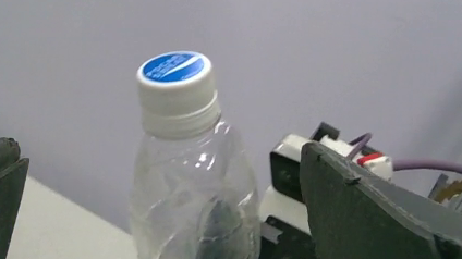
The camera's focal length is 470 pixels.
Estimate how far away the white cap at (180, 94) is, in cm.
17.1
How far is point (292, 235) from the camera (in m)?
0.313
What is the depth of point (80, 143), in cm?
91.7
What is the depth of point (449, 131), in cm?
80.4
